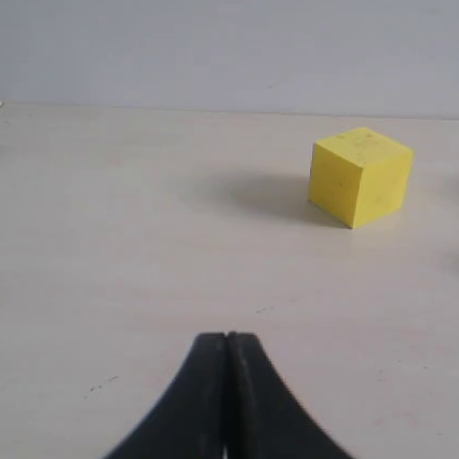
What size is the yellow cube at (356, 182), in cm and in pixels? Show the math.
Real size ≈ 9.3 cm
Edge pixels: (347, 226), (369, 128)
Apparent size = √((369 - 347)² + (226 - 128)²) = 100 px
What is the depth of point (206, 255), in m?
0.427
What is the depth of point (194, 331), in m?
0.360
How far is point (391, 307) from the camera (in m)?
0.377
